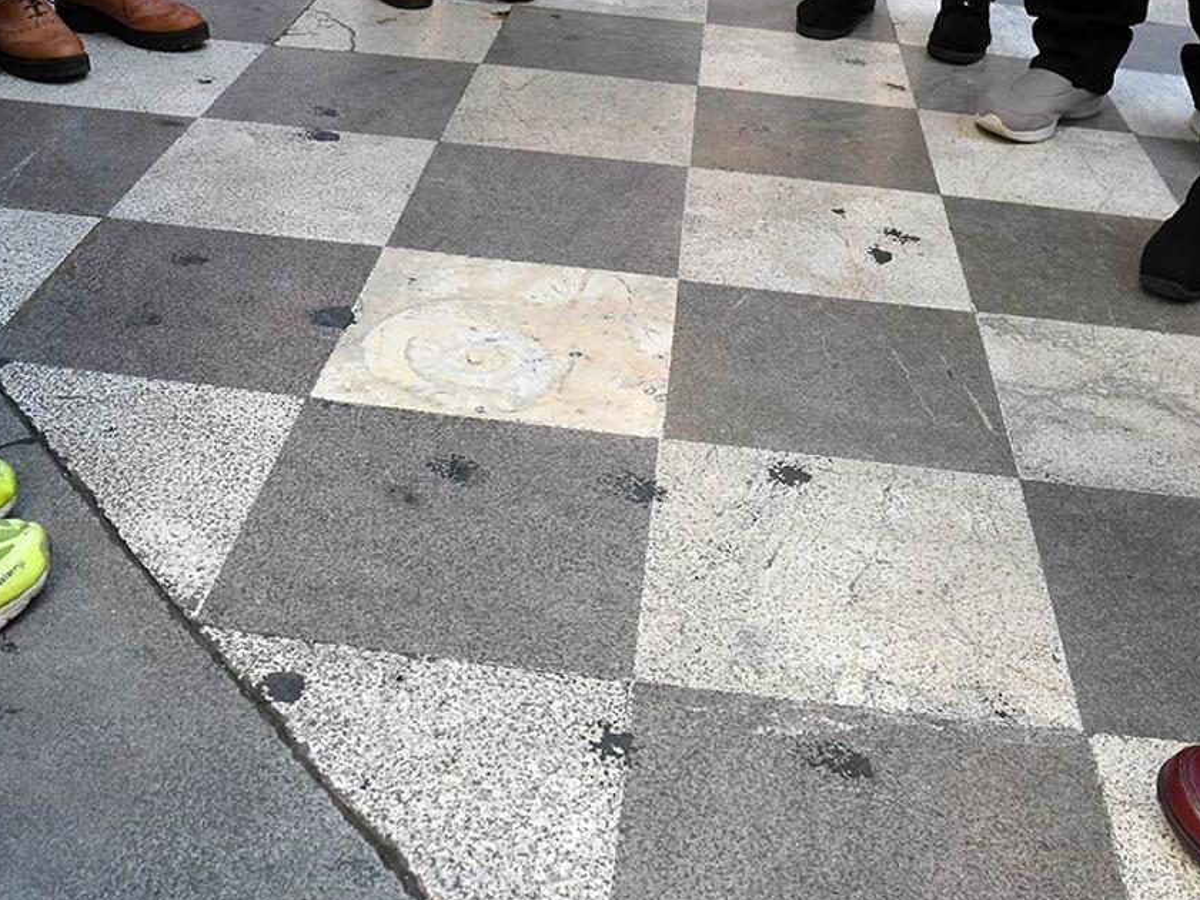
**What is the true 3D distance from the gray stone tile located at (445, 541) to the speckled white tile located at (849, 585), in feet?**
1.1 ft

**How long do you think the speckled white tile located at (849, 585) is, in feet?**
1.2 ft

**length the gray stone tile located at (445, 541) please
(in feet)**
1.1 ft

